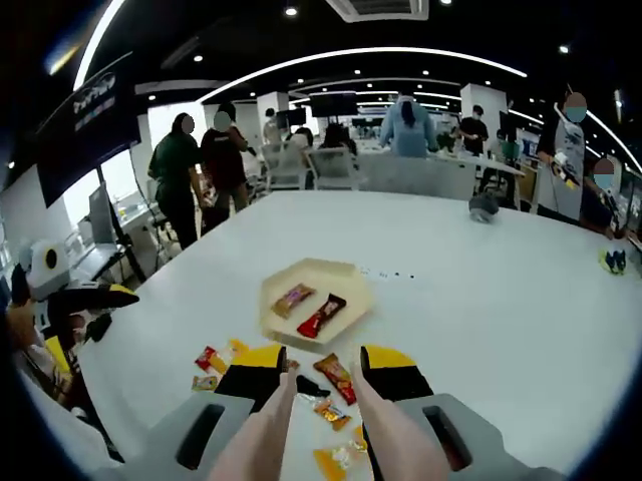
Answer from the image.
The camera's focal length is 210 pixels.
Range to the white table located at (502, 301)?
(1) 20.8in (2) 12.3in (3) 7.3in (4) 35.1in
(2)

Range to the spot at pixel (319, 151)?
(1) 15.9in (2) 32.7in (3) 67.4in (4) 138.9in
(3)

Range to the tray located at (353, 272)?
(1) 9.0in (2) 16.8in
(2)

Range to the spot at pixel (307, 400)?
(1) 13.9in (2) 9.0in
(2)

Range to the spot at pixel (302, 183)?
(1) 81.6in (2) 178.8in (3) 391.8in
(1)

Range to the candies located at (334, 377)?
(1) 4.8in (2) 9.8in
(2)

